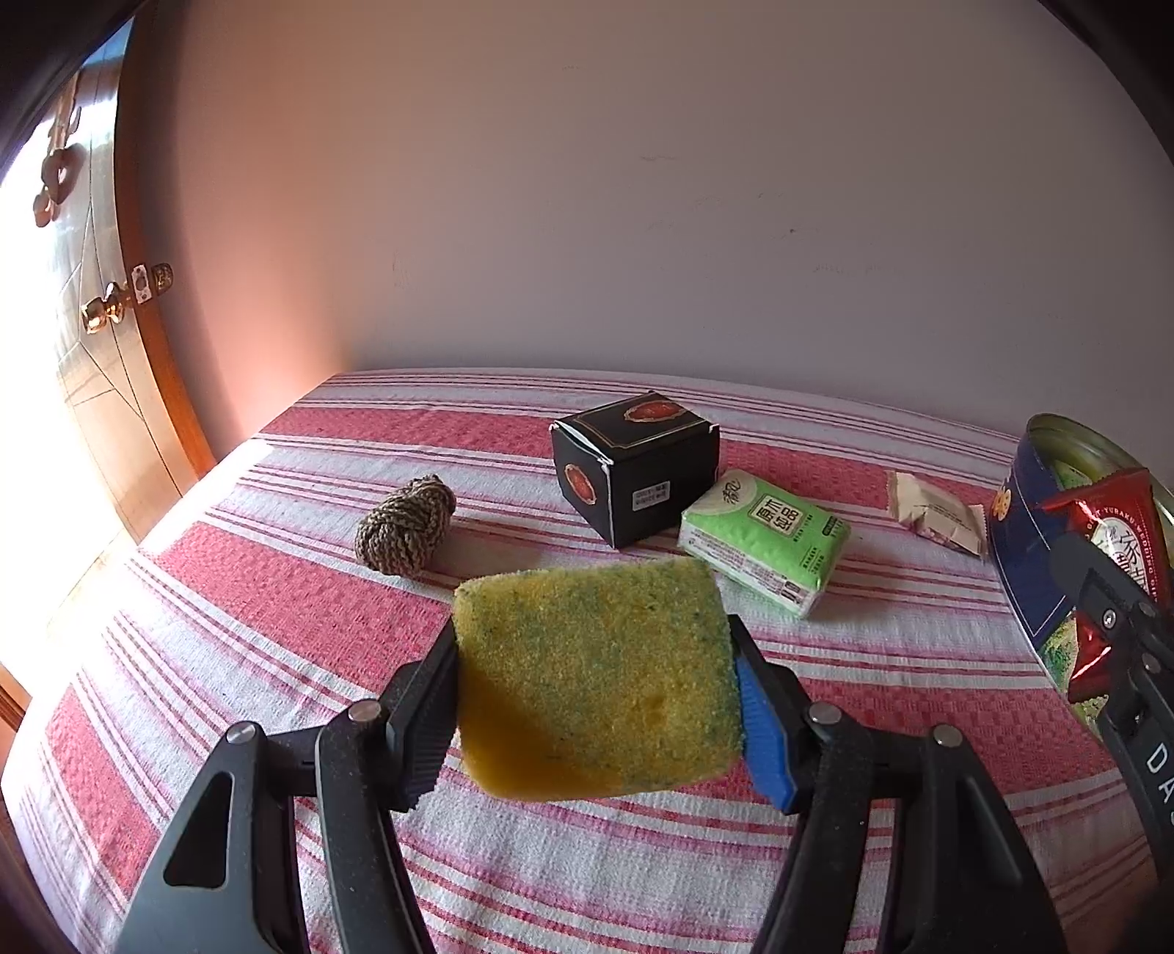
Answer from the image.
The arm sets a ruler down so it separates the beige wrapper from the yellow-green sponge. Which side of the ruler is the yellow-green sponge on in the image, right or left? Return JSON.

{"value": "left"}

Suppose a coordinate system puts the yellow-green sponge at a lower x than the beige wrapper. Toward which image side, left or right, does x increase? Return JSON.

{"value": "right"}

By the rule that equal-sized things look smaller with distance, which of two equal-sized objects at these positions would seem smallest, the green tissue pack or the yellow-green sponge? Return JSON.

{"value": "the green tissue pack"}

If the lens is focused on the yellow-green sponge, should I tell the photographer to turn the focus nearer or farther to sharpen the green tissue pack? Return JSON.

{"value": "farther"}

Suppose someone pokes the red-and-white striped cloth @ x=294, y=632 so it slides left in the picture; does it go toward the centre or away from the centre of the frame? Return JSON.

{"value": "away from the centre"}

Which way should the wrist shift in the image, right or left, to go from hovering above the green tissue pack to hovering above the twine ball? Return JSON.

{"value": "left"}

